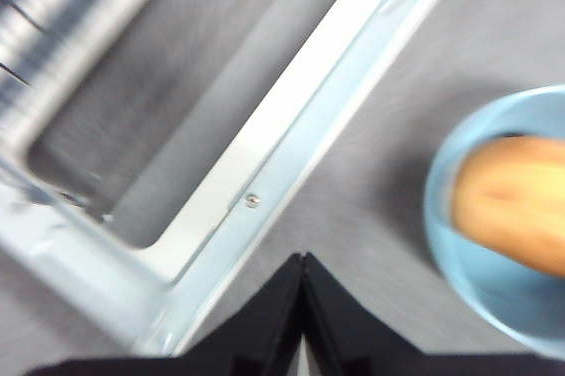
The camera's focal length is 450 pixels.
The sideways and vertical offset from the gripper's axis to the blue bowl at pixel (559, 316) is 120mm right and 66mm down.
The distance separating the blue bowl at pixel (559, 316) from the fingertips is 156mm.
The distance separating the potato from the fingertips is 138mm.
